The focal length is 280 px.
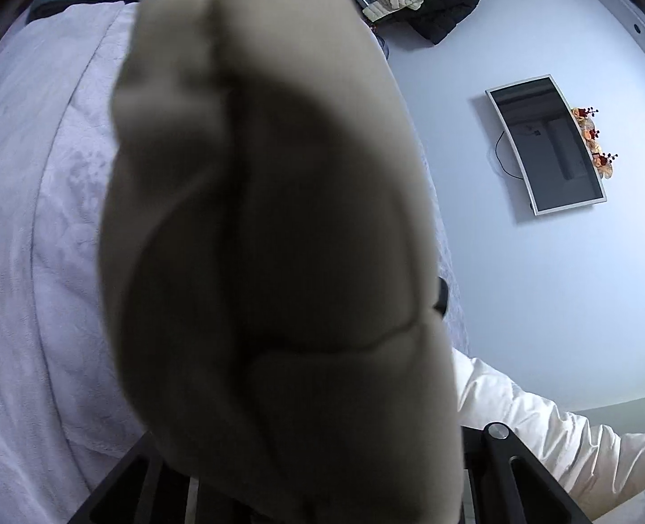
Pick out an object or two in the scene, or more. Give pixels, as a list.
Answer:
- wall mirror (547, 143)

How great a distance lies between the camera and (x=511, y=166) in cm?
115.2

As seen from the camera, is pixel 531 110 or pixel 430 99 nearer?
pixel 531 110

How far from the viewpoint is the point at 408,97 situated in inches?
58.94

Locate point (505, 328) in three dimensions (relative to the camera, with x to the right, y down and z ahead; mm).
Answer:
(970, 331, 1205)

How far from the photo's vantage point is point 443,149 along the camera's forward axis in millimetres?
1395

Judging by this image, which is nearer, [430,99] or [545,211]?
[545,211]

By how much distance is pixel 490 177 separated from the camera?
1.24 meters

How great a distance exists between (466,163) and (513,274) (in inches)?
25.65

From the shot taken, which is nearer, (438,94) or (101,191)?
(101,191)

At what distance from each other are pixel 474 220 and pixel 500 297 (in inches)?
16.88

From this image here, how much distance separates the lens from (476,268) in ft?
4.31

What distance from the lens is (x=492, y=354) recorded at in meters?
1.25

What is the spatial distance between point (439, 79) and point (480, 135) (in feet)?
1.56

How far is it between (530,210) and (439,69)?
1.03 metres

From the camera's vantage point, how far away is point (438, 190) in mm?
1432

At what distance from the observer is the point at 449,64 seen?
128.4cm

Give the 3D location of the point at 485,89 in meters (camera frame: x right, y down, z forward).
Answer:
(0.919, -1.034, 1.177)
